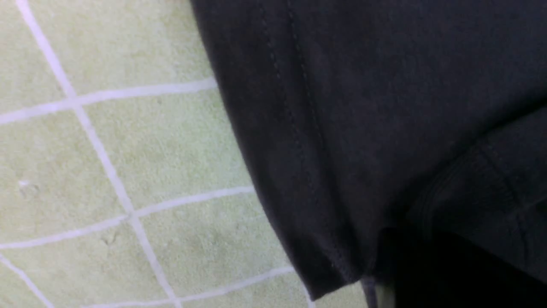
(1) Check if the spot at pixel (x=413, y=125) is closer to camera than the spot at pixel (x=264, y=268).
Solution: Yes
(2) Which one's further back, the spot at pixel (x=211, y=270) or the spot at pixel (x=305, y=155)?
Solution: The spot at pixel (x=211, y=270)
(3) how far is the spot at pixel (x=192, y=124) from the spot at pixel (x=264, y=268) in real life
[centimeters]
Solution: 6.2 centimeters
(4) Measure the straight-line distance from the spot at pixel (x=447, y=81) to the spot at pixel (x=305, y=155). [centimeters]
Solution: 4.1 centimeters
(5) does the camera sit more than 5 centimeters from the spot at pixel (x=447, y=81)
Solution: Yes
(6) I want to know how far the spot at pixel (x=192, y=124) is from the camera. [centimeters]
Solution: 10.6 centimeters
